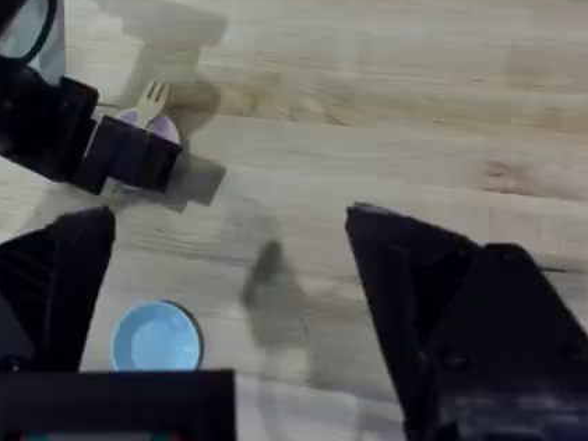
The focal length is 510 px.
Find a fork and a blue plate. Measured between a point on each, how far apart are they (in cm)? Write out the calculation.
Fork: pixel (147, 98), depth ≈ 48.7 cm
Blue plate: pixel (157, 338), depth ≈ 44.4 cm
Offset in the image plane ≈ 21.7 cm
Depth offset = 48.7 - 44.4 = 4.3 cm
Distance = sqrt(offset in the image plane^2 + depth offset^2) = sqrt(21.7^2 + 4.3^2) = 22.1 cm
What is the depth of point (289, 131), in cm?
46.5
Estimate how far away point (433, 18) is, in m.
0.462
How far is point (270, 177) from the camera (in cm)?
46.0
